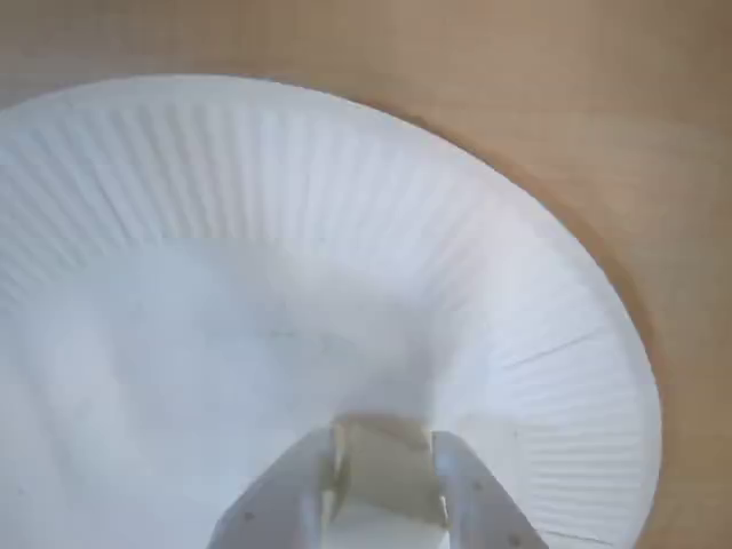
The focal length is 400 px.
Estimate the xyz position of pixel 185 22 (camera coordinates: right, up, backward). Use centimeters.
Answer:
(-3.4, 6.3, -9.0)

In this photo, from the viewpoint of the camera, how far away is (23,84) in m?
0.09

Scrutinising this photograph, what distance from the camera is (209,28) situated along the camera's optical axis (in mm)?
91

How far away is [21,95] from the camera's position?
0.304ft

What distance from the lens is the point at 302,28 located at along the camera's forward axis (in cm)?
9.2

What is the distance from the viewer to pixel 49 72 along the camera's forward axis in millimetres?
91

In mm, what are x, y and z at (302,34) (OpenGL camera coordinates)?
(-7, 62, -93)

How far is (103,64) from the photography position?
0.09m

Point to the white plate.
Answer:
[549, 376]

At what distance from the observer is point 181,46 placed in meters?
0.09

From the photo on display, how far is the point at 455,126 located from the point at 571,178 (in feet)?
0.12

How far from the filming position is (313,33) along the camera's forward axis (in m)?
0.09
